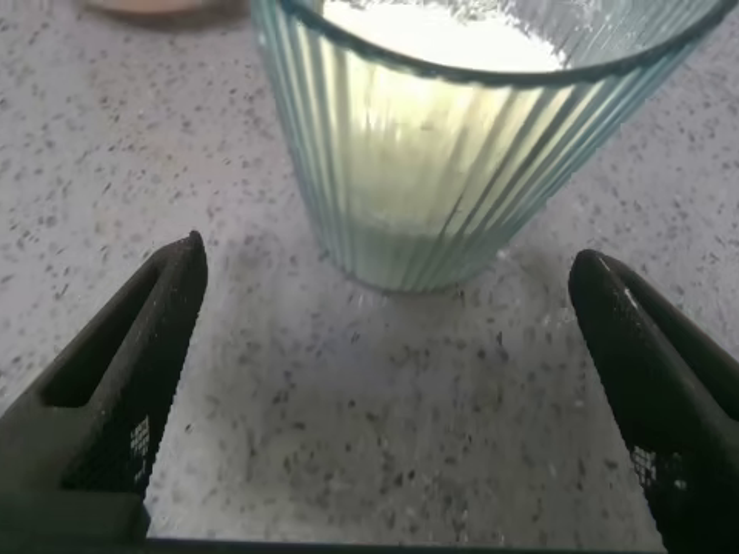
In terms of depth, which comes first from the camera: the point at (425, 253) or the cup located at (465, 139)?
the cup located at (465, 139)
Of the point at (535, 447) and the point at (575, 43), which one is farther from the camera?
the point at (535, 447)
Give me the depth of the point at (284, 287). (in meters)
approximately 0.167 metres
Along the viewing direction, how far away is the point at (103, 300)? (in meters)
approximately 0.161 metres
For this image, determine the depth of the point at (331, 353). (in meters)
approximately 0.160 metres
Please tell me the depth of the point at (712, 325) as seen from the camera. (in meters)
approximately 0.172 metres
